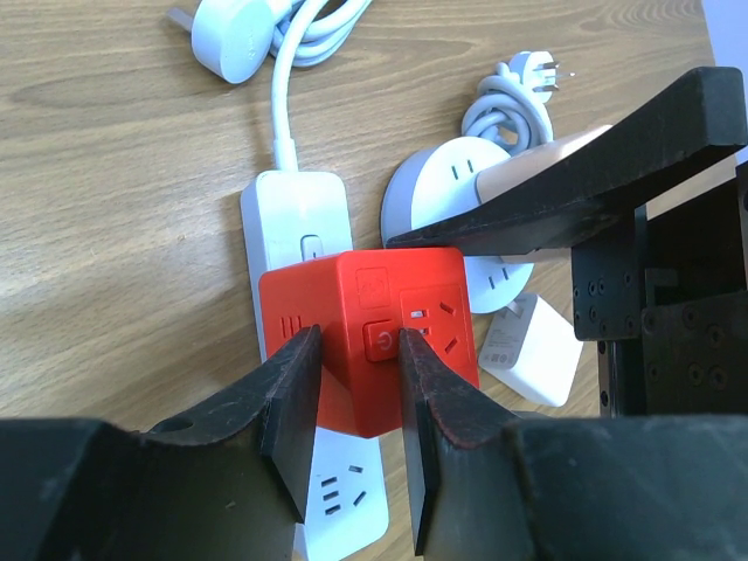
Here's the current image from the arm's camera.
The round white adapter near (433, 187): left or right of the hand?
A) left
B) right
B

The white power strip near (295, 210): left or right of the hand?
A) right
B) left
B

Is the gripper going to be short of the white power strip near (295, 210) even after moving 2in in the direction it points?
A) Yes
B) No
A

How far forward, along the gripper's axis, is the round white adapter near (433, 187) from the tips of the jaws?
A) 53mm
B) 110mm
B

